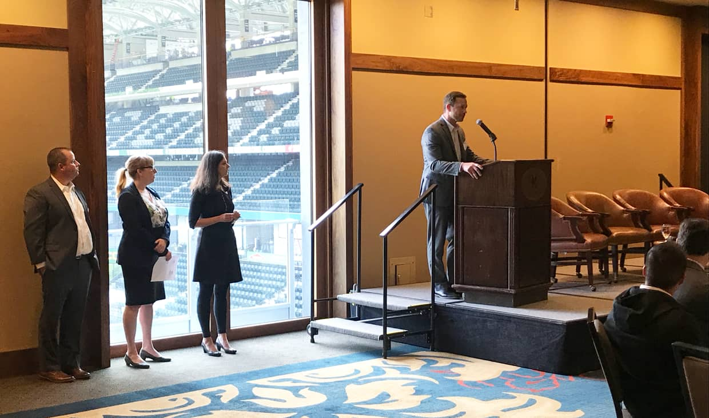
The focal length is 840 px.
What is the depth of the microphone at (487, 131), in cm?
551.2
